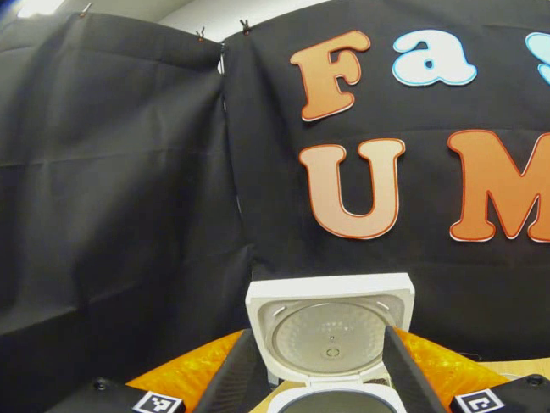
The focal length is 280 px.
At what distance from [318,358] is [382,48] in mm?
879

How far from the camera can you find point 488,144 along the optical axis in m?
0.477

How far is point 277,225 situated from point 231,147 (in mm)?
385

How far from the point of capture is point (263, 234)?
1001mm

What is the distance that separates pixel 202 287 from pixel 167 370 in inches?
30.67

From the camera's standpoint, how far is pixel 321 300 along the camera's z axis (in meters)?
0.334

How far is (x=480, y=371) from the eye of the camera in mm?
66

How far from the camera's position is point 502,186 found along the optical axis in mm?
464

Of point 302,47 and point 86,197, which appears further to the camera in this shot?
point 302,47

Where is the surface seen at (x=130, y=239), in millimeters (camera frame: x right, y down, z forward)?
(-387, 92, 646)

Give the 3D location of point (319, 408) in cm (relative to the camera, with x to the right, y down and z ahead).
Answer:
(6.2, 41.1, 35.5)

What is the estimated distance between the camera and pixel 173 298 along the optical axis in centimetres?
72.1

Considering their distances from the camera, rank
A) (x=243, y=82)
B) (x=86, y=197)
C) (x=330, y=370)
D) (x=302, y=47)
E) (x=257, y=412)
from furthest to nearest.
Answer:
1. (x=243, y=82)
2. (x=302, y=47)
3. (x=86, y=197)
4. (x=257, y=412)
5. (x=330, y=370)

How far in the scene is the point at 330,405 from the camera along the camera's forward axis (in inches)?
13.96

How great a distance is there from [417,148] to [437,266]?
0.355 meters

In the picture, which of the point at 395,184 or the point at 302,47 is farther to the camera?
the point at 302,47

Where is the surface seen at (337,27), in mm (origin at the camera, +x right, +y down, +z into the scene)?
(175, -680, 698)

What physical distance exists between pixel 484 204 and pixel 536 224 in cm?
15.1

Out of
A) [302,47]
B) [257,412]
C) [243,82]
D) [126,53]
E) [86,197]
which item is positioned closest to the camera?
[257,412]

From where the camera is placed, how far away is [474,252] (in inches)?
20.77

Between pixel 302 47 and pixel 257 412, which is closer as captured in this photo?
pixel 257 412

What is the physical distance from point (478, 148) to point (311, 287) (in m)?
0.539

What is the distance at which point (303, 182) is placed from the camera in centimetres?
86.4
